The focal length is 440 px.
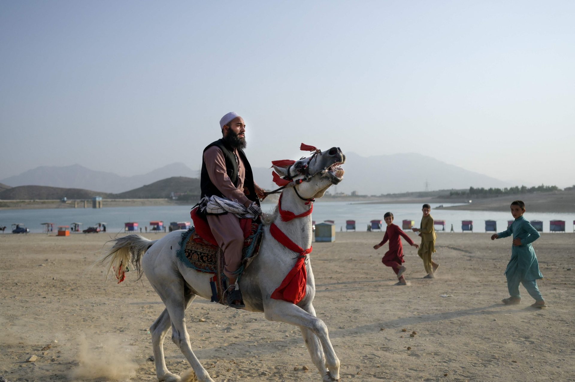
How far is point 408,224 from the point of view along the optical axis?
3794cm

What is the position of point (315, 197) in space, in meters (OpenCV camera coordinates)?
(0.29, 0.07, 4.50)

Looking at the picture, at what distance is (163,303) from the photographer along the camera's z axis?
10.3m

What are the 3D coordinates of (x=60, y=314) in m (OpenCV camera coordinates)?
(-4.54, 2.48, 8.77)

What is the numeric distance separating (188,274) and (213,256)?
462 millimetres

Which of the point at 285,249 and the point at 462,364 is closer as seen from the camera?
the point at 285,249

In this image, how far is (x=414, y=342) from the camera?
6797mm

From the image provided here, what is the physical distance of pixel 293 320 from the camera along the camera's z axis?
14.1 feet

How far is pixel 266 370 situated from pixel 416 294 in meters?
6.24

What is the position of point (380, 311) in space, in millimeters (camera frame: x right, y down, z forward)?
(1908, 2469, 8969)

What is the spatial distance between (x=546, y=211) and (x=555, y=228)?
129 feet

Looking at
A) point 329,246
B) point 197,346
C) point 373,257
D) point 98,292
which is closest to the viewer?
point 197,346

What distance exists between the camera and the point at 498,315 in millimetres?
8375

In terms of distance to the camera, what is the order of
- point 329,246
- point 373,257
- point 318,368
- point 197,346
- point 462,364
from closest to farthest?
point 318,368
point 462,364
point 197,346
point 373,257
point 329,246

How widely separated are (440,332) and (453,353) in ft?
3.76

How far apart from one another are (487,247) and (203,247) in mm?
20349

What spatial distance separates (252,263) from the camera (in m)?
4.76

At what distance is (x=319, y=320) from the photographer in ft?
14.1

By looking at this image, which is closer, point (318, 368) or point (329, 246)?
point (318, 368)

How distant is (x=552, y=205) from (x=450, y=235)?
5146cm

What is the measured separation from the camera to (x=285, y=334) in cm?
739

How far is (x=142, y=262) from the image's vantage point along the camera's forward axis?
5.70m
